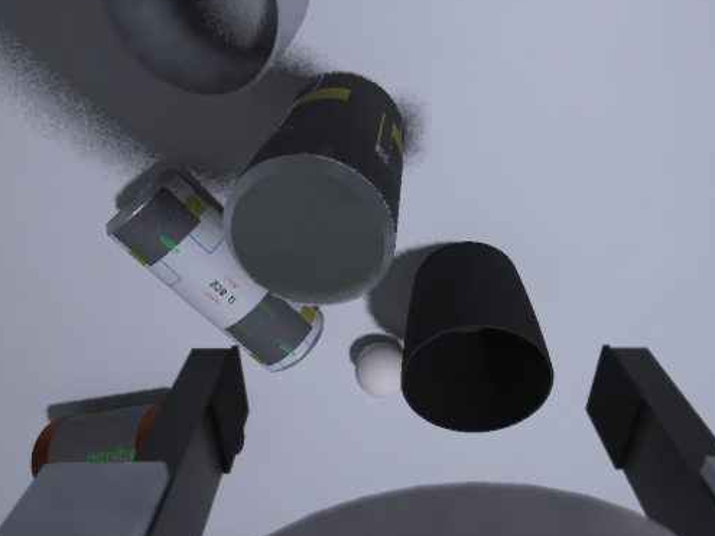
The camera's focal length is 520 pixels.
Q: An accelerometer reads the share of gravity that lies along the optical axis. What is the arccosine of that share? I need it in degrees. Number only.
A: 34
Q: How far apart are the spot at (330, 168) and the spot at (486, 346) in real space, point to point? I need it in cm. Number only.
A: 20.8
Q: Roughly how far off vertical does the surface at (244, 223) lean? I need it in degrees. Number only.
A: 90
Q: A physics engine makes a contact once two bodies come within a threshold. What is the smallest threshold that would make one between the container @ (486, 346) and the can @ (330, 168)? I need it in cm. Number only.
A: 5.4
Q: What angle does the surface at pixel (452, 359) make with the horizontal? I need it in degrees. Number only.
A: 86
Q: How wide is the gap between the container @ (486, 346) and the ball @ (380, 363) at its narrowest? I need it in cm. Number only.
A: 2.6
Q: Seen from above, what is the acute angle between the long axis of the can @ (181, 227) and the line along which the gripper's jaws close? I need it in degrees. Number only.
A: 52
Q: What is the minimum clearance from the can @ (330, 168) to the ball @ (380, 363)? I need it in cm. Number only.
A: 11.3
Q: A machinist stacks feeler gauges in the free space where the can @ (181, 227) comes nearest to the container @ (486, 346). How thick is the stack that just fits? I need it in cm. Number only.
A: 5.7
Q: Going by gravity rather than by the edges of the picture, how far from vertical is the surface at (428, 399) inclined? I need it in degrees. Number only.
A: 1
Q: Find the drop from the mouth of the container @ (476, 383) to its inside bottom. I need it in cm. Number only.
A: 8.3
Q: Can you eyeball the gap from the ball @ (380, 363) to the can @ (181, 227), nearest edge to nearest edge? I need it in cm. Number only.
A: 3.7
